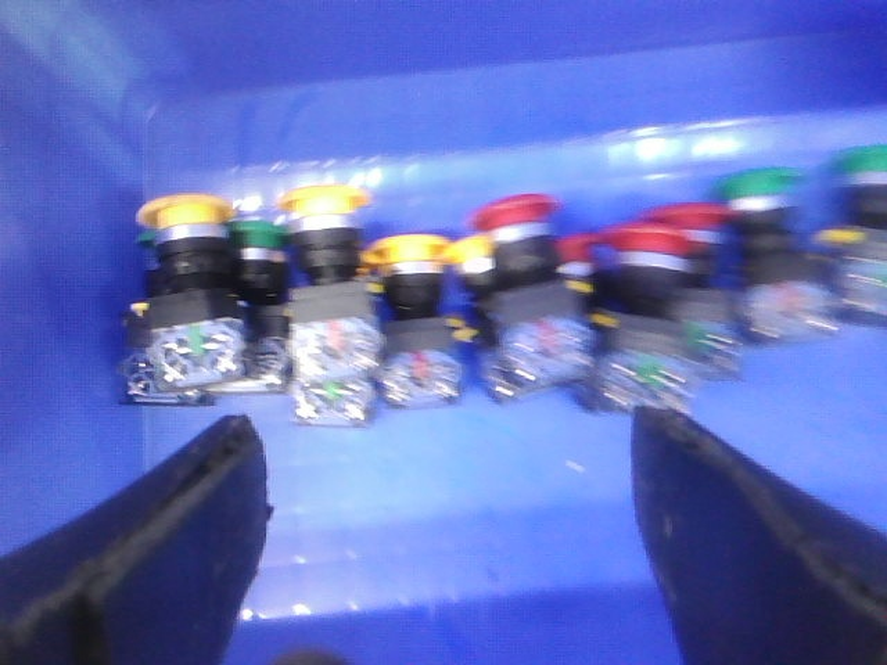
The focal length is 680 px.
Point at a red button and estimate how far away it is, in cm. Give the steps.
Pixel: (521, 208)
Opposite edges: (472, 219), (556, 201)
Span in the image = √((556 - 472)² + (219 - 201)²) = 86 px
True span ≈ 3.5 cm
Depth = focal length · true span / span in the image = 680 · 3.5 / 86 = 27.7 cm
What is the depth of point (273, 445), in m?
0.321
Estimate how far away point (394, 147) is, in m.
0.346
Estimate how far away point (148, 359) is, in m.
0.297
